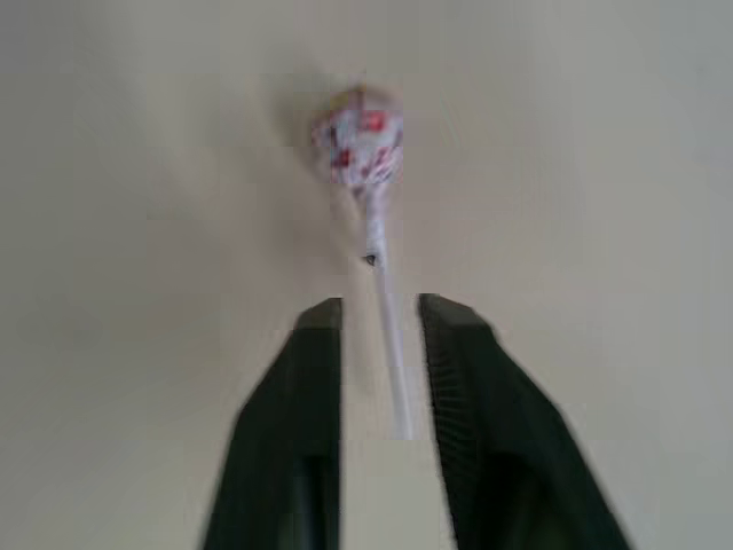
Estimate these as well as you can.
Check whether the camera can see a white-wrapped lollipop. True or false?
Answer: true
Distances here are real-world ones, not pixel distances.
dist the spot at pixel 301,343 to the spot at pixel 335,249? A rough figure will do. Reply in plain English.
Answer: In the real scene, the spot at pixel 301,343 and the spot at pixel 335,249 are separated by 5 cm, point to point.
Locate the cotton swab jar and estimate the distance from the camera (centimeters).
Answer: I can't see the cotton swab jar here.
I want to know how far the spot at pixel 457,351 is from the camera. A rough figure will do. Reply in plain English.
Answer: From the lens, the spot at pixel 457,351 is about 7 cm away.
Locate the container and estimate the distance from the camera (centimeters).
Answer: I can't spot any container.
